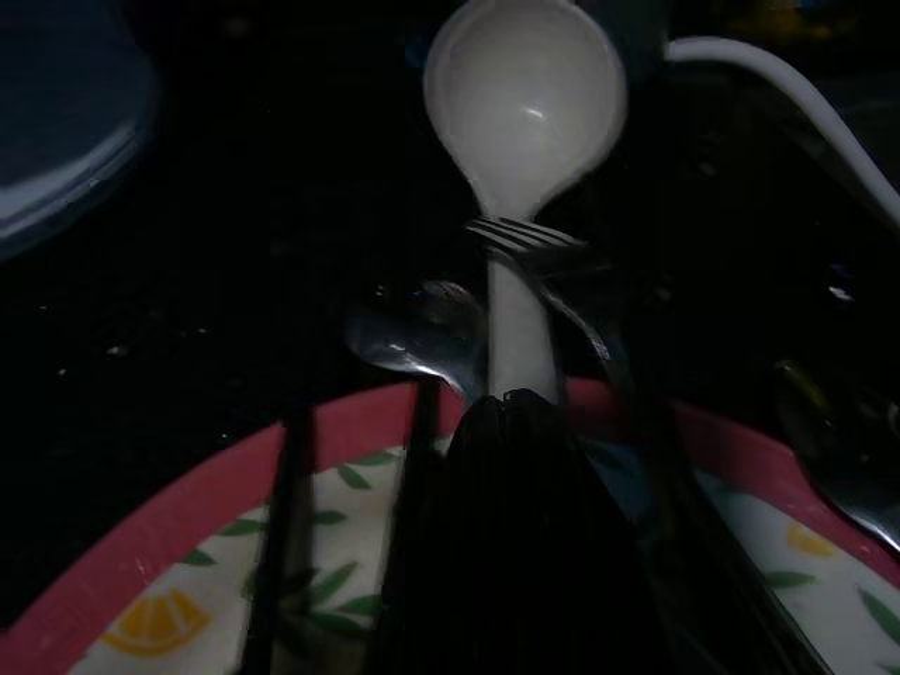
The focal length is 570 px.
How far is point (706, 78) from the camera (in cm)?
30.4
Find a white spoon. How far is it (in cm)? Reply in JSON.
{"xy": [526, 104], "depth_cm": 19.2}
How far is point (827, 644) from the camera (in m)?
0.107
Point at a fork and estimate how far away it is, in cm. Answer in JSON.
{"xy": [573, 277], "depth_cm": 13.9}
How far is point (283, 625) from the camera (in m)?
0.118
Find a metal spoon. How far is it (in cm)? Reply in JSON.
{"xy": [432, 338], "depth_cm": 14.3}
